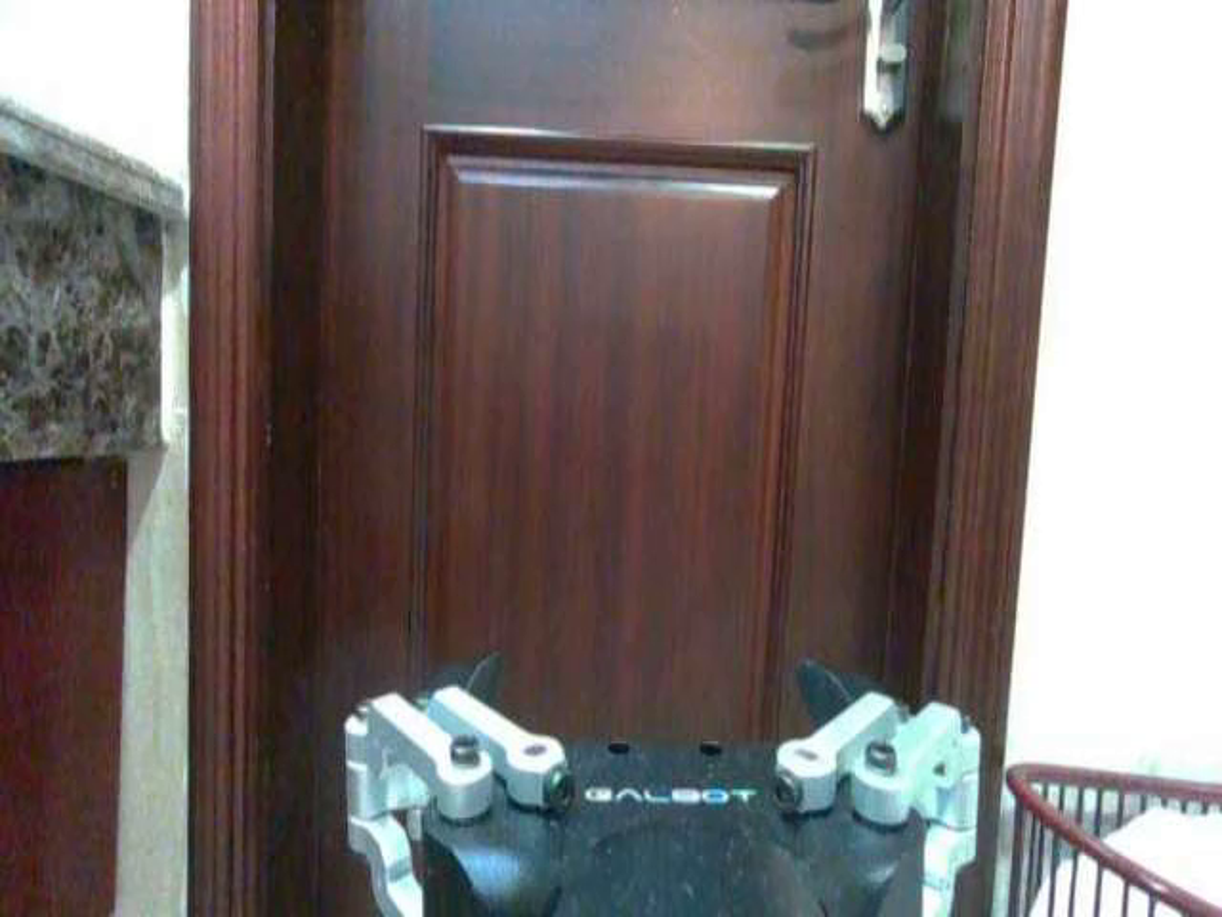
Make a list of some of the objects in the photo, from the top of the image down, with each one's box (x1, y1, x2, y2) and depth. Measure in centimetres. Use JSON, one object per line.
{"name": "brown wooden door", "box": [319, 0, 920, 862], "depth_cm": 70.5}
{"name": "brown marble countertop", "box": [0, 111, 183, 462], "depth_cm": 51.9}
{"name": "red wooden basket", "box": [1006, 764, 1222, 917], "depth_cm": 57.0}

